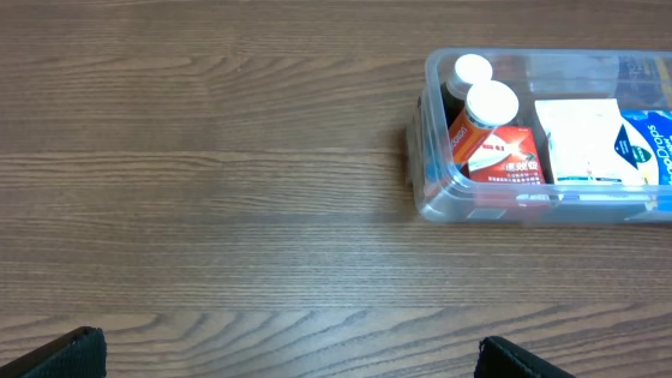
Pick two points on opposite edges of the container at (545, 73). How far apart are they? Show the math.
True span ≈ 15.2 cm
Edge pixels: (539, 51), (539, 222)
Apparent span = 222 − 51 = 171 px
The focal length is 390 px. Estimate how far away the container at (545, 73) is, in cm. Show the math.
Depth = focal length × true span ÷ apparent span = 390 × 15.2 ÷ 171 = 34.7 cm
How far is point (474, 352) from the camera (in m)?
0.334
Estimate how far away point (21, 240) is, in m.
0.356
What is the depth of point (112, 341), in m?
0.327
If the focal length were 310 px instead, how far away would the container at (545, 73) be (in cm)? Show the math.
Depth = focal length × true span ÷ apparent span = 310 × 15.2 ÷ 171 = 27.6 cm
